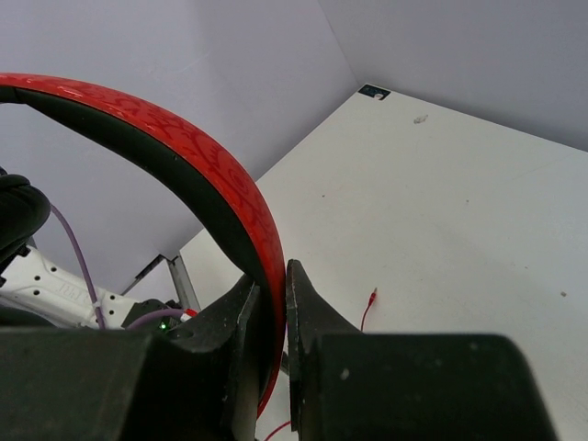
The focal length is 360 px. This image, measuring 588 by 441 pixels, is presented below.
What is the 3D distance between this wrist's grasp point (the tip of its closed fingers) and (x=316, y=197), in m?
0.687

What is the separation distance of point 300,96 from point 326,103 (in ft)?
0.286

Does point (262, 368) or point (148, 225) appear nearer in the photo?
point (262, 368)

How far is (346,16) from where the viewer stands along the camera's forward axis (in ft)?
2.730

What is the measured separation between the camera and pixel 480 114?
2.370 ft

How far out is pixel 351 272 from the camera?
2.158 ft

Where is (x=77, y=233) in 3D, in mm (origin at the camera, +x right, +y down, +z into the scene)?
(-534, 19, 879)

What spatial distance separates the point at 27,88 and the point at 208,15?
80.7cm

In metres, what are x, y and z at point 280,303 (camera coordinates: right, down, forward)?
(-0.004, 0.025, 0.118)

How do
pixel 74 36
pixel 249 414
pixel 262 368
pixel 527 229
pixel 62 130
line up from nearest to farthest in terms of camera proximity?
pixel 249 414 → pixel 262 368 → pixel 527 229 → pixel 74 36 → pixel 62 130

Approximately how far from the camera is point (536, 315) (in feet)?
1.526

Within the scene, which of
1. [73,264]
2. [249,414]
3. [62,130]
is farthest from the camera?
[73,264]

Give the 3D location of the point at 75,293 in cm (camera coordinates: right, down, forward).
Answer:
(-30.5, 9.4, 49.7)

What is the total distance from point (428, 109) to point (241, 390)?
84.8 cm

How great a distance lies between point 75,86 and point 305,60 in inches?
36.14

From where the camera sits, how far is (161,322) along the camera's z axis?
443mm

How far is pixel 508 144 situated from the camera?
642 millimetres

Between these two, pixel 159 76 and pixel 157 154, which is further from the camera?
pixel 159 76

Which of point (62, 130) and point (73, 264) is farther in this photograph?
point (73, 264)

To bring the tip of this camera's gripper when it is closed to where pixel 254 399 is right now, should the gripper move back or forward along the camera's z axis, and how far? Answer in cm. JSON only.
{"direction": "back", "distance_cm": 4.3}

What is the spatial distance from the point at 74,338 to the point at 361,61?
1018 mm

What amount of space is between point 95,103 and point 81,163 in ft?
2.733

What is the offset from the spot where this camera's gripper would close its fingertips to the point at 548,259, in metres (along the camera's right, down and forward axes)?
(0.361, 0.030, 0.348)

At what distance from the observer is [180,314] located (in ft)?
1.542

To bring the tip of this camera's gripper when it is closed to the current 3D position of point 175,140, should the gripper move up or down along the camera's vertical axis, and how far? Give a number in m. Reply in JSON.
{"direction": "up", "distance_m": 0.040}

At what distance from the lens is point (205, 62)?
0.822m

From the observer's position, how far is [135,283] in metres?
1.015
